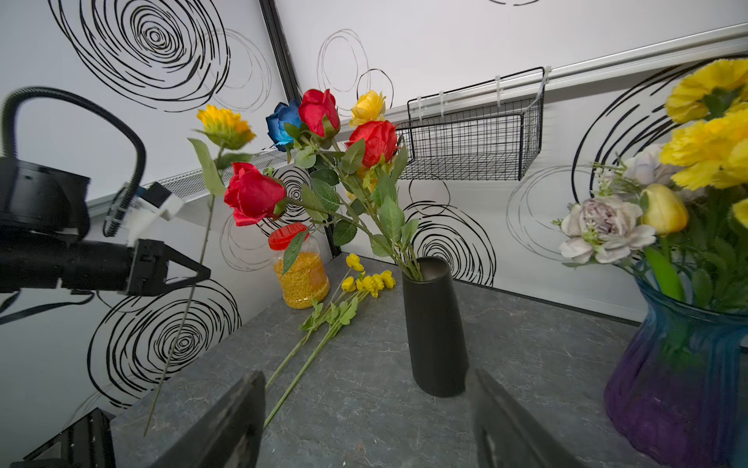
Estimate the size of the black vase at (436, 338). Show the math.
Actual span: about 21.8 cm
Endpoints: (426, 257), (443, 396)
Span in pixels = sqrt((443 - 426)^2 + (396 - 257)^2) = 140 px
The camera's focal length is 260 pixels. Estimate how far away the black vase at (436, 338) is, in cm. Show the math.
Distance = focal length * actual span / span in pixels = 260 * 21.8 / 140 = 40.5 cm
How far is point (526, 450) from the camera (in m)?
0.063
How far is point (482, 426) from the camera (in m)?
0.085
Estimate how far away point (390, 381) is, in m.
0.486
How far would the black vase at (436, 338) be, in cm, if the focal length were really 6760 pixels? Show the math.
Distance = focal length * actual span / span in pixels = 6760 * 21.8 / 140 = 1052.6 cm
